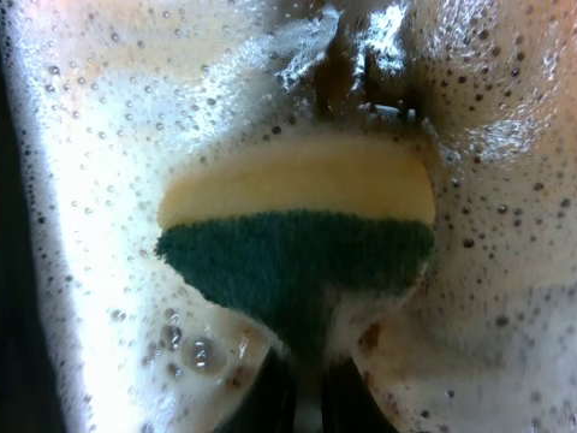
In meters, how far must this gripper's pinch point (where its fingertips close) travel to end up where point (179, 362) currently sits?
0.033

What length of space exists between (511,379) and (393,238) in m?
0.050

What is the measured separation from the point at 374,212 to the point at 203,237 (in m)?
0.034

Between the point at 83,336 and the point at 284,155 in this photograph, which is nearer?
the point at 284,155

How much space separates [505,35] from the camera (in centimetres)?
7.2

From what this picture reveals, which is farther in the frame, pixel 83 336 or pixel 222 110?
pixel 83 336

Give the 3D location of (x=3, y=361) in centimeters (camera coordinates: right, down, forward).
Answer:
(-6.8, 3.5, 9.6)

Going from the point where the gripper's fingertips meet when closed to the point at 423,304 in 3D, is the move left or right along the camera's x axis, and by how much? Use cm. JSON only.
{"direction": "right", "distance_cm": 2.6}

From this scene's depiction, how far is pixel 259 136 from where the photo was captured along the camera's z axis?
8.1 cm

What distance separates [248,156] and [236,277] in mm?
24

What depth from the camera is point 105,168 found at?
0.289 ft

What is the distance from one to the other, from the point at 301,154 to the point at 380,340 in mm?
48

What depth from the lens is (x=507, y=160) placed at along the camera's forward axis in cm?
7.8

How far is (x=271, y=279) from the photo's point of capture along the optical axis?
73 mm

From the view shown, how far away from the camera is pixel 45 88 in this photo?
0.279 ft

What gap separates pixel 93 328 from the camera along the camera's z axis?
0.333ft

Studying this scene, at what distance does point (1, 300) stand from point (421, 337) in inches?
3.87

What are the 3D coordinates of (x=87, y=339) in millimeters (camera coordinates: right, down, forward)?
(-52, 32, 103)

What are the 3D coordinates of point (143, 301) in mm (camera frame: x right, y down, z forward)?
(-35, 21, 97)

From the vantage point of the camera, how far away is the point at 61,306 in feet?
0.325

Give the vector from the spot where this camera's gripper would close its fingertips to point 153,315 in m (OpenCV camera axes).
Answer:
(-0.037, -0.010, 0.003)

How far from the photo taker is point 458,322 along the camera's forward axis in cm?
8.7

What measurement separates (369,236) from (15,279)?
0.083 meters
